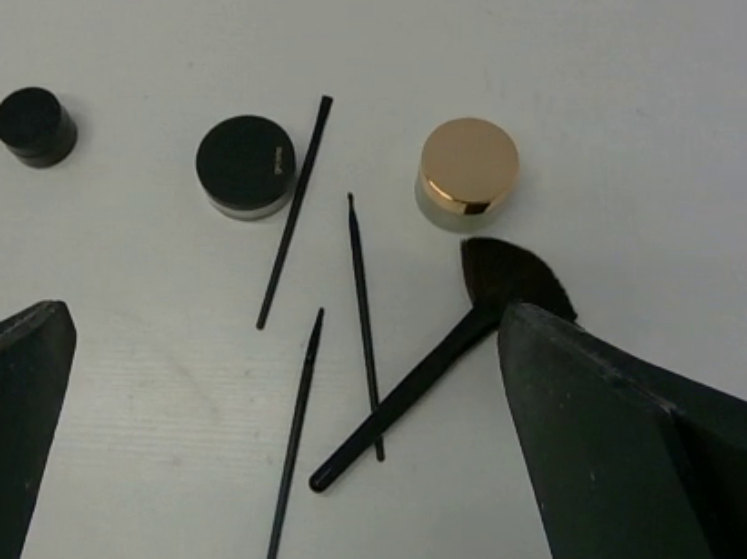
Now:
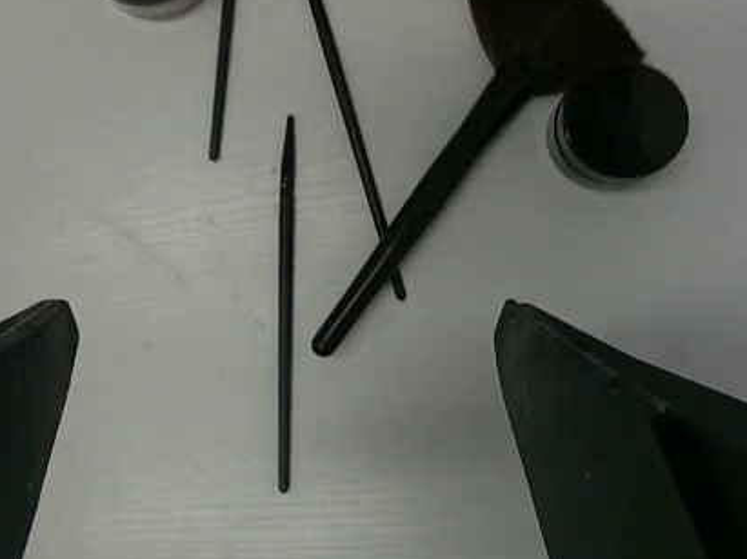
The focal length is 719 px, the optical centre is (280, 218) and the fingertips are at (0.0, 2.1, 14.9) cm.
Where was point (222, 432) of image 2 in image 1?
[224, 541]
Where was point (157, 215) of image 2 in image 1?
[208, 360]
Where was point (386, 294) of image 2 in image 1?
[369, 455]
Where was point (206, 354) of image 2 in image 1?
[223, 475]
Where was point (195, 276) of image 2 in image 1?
[227, 413]
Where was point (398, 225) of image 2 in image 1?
[387, 404]
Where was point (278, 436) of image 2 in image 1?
[268, 551]
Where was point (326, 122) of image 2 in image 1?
[347, 318]
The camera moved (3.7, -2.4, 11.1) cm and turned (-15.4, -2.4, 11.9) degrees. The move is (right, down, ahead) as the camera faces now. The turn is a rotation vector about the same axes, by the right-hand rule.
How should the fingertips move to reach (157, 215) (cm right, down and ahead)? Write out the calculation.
Match in image 1: (208, 360)
Lens distortion: small
Corrected for the turn = (208, 360) rotated by (15.4, 2.4, -11.9) degrees = (250, 174)
Shift in x = 250 - 157 = 93 px
Pixels from centre = 250 - 280 = -30 px
Depth = (focal length * move right - pixels from centre * move ahead) / shift = (719 * 3.7 - (-30) * 11.1) / 93 = (2660.3 - (-333)) / 93 = 2993.3 / 93 = 32.2 cm
Right of the camera = (x - centre x) * depth / focal length = (157 - 280) * 32.2 / 719 = -5.5 cm
Down from the camera = (y - centre y) * depth / focal length = (215 - 218) * 32.2 / 719 = -0.1 cm
From the fingertips = (right, down, depth) - fingertips = (-5.5, -0.1, 32.2) - (0.0, 2.1, 14.9) = (-5.5, -2.2, 17.3) cm
Between the fingers? no
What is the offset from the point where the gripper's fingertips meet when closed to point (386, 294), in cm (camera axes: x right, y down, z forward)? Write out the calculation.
Match in image 1: (369, 455)
Lens distortion: small
Corrected for the turn = (369, 455) rotated by (15.4, 2.4, -11.9) degrees = (421, 231)
Shift in y = 231 - 294 = -63 px
Pixels from centre = 231 - 218 = 13 px
Depth = (focal length * move down - pixels from centre * move ahead) / shift = (719 * (-2.4) - 13 * 11.1) / (-63) = (-1725.6 - 144.3) / (-63) = -1869.9 / (-63) = 29.7 cm
Right of the camera = (x - centre x) * depth / focal length = (386 - 280) * 29.7 / 719 = 4.4 cm
Down from the camera = (y - centre y) * depth / focal length = (294 - 218) * 29.7 / 719 = 3.1 cm
From the fingertips = (right, down, depth) - fingertips = (4.4, 3.1, 29.7) - (0.0, 2.1, 14.9) = (4.4, 1.0, 14.8) cm
Between the fingers? no
